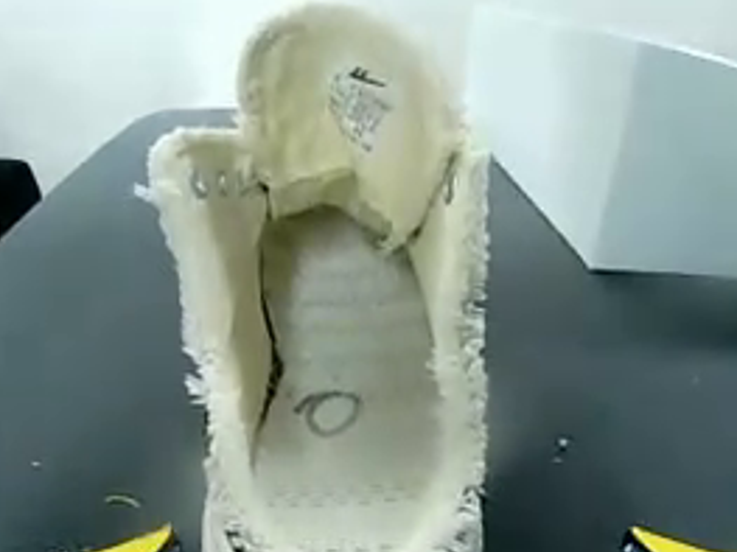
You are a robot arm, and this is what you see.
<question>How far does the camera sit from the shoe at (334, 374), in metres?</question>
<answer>roughly 0.217 metres</answer>
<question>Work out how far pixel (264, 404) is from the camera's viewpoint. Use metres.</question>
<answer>roughly 0.195 metres</answer>
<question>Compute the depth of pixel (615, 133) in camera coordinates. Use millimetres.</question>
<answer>roughly 312 millimetres</answer>
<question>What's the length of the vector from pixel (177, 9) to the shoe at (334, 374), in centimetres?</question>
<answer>roughly 150.9 centimetres</answer>
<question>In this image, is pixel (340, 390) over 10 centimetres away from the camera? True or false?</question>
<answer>true</answer>
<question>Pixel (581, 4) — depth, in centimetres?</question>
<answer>roughly 136.6 centimetres</answer>
